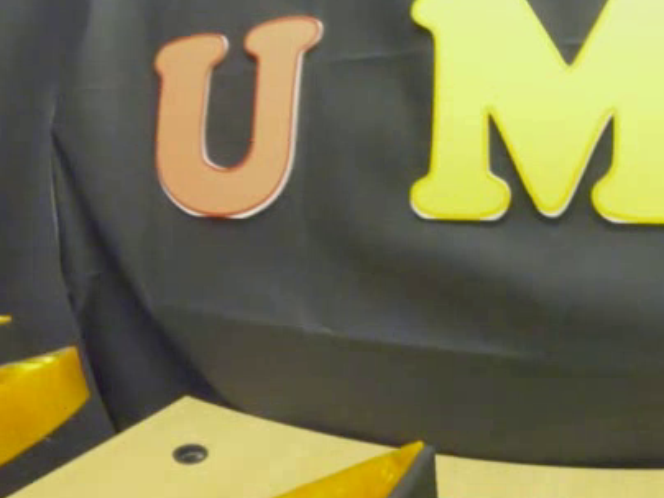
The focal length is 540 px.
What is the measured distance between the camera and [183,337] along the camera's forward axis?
0.82 metres

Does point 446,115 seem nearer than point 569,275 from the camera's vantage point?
No

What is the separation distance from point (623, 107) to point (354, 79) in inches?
12.63

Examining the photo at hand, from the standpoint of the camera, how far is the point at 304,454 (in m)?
0.67

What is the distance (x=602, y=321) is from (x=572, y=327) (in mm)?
33

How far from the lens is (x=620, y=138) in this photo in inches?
17.98

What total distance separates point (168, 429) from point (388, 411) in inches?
14.38

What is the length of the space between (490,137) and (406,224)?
0.15 metres

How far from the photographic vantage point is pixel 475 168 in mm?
544

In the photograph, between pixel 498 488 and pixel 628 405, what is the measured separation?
19.0cm

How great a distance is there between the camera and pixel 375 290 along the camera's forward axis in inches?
24.68

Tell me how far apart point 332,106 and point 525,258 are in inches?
12.33

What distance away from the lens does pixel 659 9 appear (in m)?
0.41

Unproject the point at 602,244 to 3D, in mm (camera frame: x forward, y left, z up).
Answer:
(482, -270, 4)

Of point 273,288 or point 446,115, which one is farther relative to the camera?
point 273,288

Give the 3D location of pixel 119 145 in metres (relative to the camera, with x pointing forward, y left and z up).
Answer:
(0.825, 0.375, 0.177)

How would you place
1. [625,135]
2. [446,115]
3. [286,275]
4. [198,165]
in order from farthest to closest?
[198,165] → [286,275] → [446,115] → [625,135]

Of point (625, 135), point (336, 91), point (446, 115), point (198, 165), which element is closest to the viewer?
point (625, 135)

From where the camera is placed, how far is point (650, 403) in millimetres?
483

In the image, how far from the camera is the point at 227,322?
766 millimetres

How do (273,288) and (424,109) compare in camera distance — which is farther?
(273,288)

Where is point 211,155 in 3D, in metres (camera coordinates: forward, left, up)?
(0.745, 0.183, 0.143)

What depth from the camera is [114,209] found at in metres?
0.84
